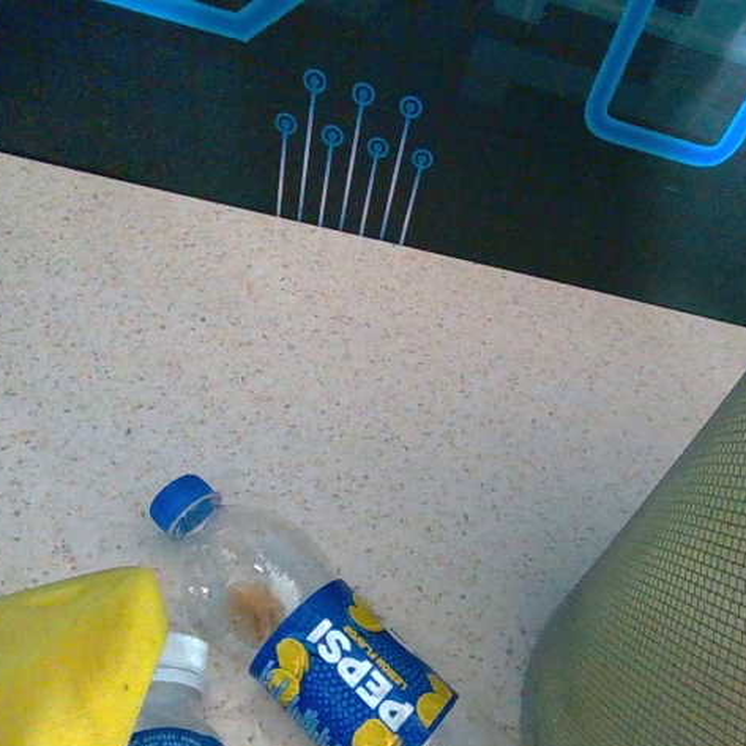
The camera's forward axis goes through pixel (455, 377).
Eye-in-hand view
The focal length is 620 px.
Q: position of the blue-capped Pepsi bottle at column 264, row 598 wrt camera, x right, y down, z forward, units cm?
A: (-8.7, 10.0, 27.6)
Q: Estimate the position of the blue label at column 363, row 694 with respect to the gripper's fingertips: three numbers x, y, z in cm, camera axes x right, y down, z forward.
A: (-3.9, 9.7, 16.0)
